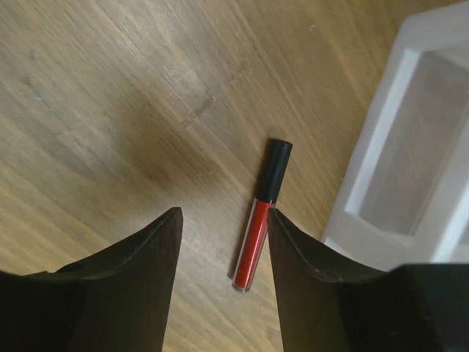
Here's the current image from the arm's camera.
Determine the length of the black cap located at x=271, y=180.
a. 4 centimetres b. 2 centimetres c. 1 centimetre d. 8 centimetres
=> a. 4 centimetres
